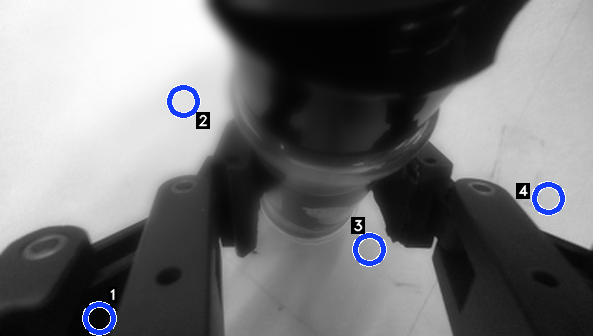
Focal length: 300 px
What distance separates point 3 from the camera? Depth: 13.9 centimetres.
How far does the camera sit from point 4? It's 15.7 centimetres away.
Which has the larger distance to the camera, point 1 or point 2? My answer is point 2.
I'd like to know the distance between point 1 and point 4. Somewhere around 19.6 centimetres.
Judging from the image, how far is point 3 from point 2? I get 12.3 centimetres.
